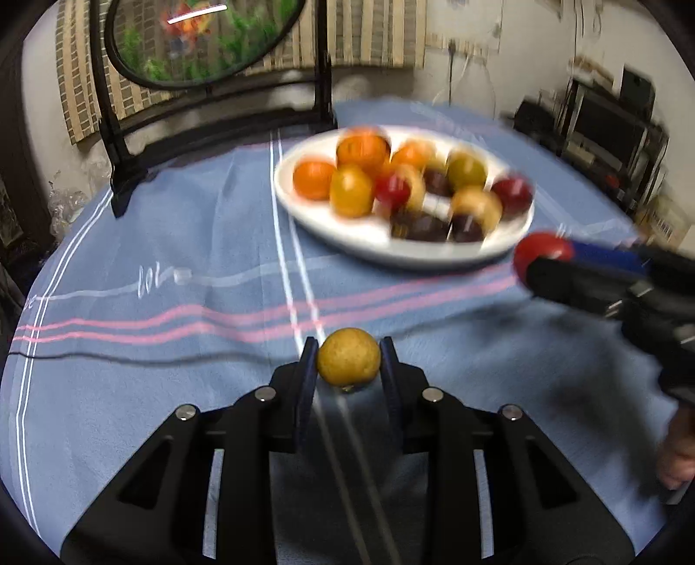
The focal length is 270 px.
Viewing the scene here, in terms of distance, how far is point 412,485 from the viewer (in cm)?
9.8

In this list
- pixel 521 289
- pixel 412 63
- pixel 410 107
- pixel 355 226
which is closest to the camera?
pixel 521 289

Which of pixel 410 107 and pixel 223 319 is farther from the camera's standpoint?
pixel 410 107

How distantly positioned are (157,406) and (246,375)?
0.065 metres

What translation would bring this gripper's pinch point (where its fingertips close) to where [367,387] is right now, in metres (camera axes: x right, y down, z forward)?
(0.011, 0.026, 0.006)

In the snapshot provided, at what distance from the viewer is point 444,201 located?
0.804 ft

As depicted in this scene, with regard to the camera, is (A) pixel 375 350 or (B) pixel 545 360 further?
(B) pixel 545 360

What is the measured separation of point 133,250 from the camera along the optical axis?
0.206 m

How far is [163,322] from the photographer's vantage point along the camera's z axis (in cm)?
15.2

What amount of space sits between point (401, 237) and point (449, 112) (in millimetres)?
477

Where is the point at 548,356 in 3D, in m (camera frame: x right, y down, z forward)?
(0.137, 0.055, 0.138)

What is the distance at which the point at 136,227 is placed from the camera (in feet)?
0.767

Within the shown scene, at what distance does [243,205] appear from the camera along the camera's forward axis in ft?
0.791

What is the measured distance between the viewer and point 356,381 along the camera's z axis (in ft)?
0.351

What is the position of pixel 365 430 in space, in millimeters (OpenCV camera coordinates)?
(9, 79, 119)

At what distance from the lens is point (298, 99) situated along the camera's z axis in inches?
33.55

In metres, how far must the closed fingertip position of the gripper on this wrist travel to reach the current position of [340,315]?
0.036

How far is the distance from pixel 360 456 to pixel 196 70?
45.5 cm

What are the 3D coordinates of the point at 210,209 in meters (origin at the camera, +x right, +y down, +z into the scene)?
(-0.139, -0.067, 0.240)

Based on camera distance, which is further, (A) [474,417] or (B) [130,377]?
(B) [130,377]

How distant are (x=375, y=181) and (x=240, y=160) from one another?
236 mm

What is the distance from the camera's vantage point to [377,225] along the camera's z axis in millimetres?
217

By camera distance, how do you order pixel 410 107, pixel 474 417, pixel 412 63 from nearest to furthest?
pixel 474 417 → pixel 410 107 → pixel 412 63

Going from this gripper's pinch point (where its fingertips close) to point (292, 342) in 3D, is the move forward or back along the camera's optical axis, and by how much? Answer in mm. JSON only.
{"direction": "forward", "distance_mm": 21}

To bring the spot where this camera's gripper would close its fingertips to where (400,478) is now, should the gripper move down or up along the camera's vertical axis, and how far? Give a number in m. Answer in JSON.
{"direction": "down", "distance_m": 0.065}

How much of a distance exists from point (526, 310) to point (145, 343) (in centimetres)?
27.3

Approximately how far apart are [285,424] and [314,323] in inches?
3.65
